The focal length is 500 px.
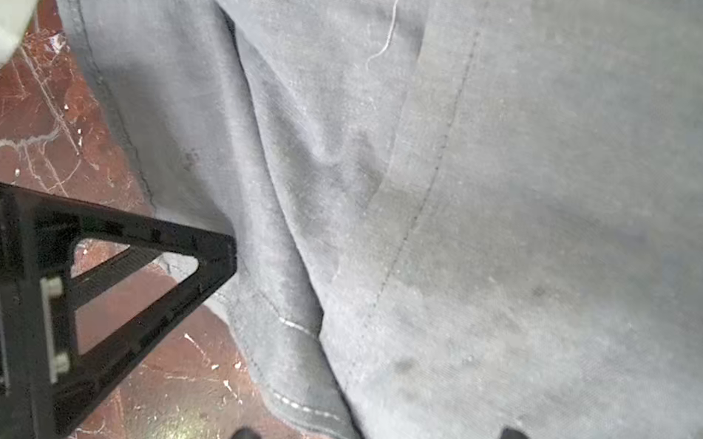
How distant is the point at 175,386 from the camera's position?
26.8 cm

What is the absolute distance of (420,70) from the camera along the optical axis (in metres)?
0.127

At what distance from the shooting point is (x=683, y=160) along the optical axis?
125mm

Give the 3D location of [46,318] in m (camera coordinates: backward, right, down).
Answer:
(-0.144, -0.083, 0.024)

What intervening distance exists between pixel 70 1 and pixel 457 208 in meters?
0.141

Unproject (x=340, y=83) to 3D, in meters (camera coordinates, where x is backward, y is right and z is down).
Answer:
(-0.141, -0.003, -0.037)

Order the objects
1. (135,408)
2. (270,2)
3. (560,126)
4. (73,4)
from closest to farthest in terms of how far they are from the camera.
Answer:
(560,126)
(270,2)
(73,4)
(135,408)

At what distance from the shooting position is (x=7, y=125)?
0.300 meters

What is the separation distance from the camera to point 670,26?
0.404ft

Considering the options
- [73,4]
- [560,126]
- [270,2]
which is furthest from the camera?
[73,4]

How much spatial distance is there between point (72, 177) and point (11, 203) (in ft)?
0.520

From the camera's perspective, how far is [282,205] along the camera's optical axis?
0.162m

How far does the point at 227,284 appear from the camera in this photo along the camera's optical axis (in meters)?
0.212

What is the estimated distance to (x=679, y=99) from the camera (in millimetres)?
124

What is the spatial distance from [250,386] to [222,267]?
75 millimetres

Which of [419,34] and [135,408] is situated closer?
[419,34]

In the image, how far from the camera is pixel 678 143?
0.125 metres

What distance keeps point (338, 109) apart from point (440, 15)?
0.038 m

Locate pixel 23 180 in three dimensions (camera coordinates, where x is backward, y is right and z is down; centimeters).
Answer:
(-30.0, -19.2, -2.3)

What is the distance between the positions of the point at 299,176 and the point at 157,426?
18.8 centimetres

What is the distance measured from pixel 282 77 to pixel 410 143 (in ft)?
0.147

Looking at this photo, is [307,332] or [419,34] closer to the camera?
[419,34]
